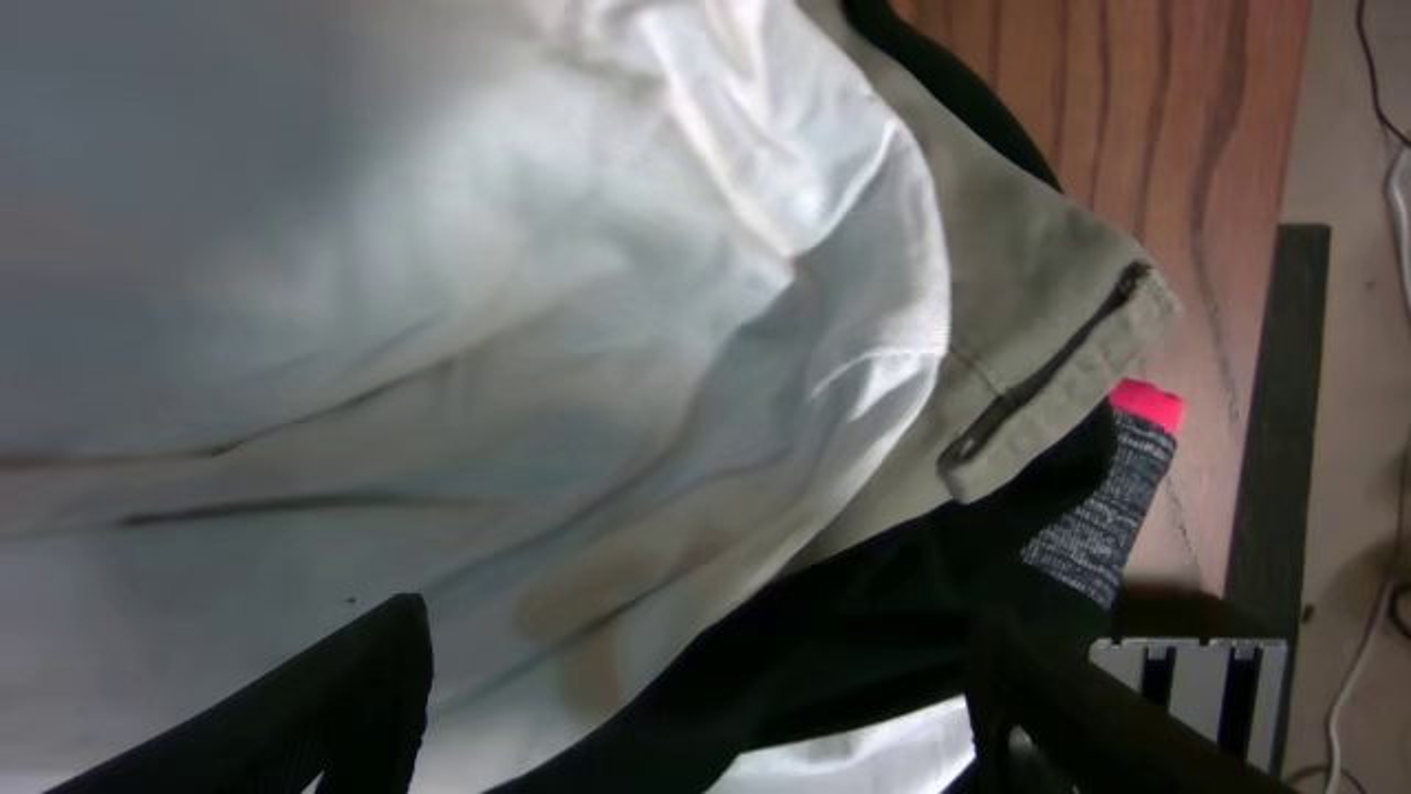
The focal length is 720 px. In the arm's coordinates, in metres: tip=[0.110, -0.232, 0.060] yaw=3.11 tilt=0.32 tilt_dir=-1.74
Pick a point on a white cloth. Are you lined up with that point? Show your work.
White cloth: at (477, 287)
Where the gripper would land: (692, 597)
Gap right in the image ~ -0.035 m
Gap up in the image ~ 0.049 m
Image right, in the arm's axes = (cos(yaw), sin(yaw)) = (cos(3.11), sin(3.11)) = (-1.000, 0.032)
Image up, in the arm's axes = (-sin(yaw), cos(yaw)) = (-0.032, -1.000)
Move = gap right * image right + gap up * image up = -0.035 * (-1.000, 0.032) + 0.049 * (-0.032, -1.000) = (0.033, -0.050) m
New position = tip + move = (0.110, -0.232) + (0.033, -0.050) = (0.143, -0.282) m
Distance to move = sqrt(0.033**2 + (-0.050)**2) = 0.060 m
Lined up (within 0.02 m)? 0.060 >= 0.02, so no
